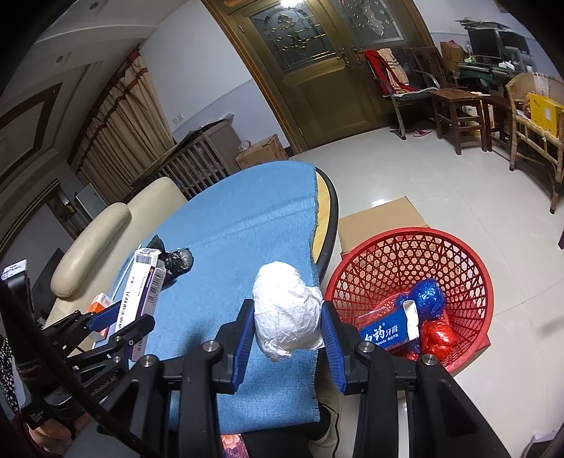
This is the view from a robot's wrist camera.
depth of the crumpled white wad at 286,310:
11 centimetres
the point at 225,354 depth value:
8 centimetres
camera range to the toothpaste box at 387,330:
27 centimetres
d(the red basket at 405,253, the toothpaste box at 387,330):
14 centimetres
